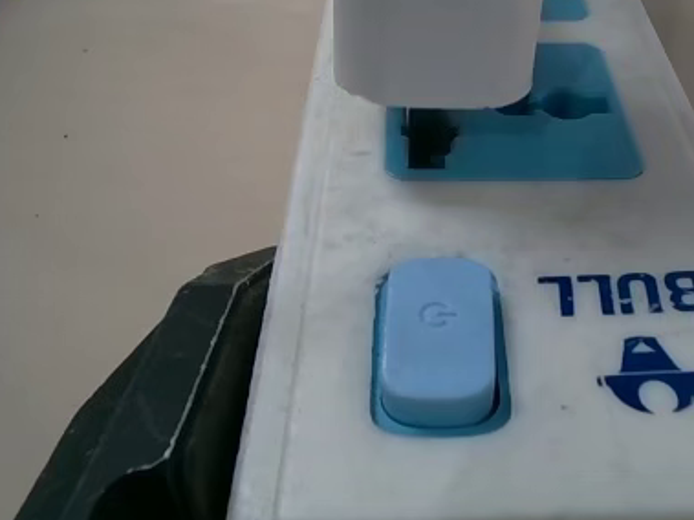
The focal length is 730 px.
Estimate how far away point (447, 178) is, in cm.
8.2
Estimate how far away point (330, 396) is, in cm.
6.3
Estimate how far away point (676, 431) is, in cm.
6.1
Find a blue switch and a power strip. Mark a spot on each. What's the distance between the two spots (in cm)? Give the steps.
Blue switch: pixel (438, 343), depth ≈ 6.4 cm
Power strip: pixel (497, 312), depth ≈ 6.8 cm
Gap across the image ≈ 0.6 cm
Depth gap = 6.8 − 6.4 = 0.4 cm
Total distance = √(gap across the image² + depth gap²) = √(0.6² + 0.4²) = 0.7 cm
